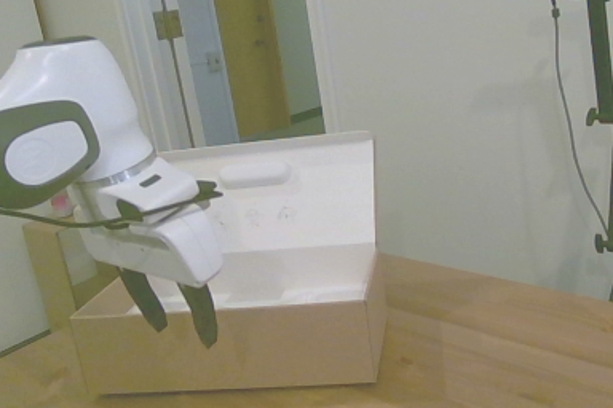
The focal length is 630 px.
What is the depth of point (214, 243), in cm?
61.8
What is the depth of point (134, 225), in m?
0.608
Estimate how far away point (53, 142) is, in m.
0.529
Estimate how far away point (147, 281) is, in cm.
71.9
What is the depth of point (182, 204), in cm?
60.1
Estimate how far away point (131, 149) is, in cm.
60.6
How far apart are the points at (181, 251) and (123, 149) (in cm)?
11.2
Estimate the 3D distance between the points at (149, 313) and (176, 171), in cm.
20.1
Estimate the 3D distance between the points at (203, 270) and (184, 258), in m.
0.022
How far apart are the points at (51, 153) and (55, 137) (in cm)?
1.4
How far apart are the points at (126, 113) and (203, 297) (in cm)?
20.5
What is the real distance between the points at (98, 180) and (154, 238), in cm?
7.8
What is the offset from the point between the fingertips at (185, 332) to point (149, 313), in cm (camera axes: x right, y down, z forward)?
-4.4, -2.0, 0.7
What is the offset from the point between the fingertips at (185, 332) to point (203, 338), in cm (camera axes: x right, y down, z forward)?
3.1, -0.5, -4.1
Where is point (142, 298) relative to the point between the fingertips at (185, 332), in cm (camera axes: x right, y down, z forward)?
-4.9, -3.8, 0.0
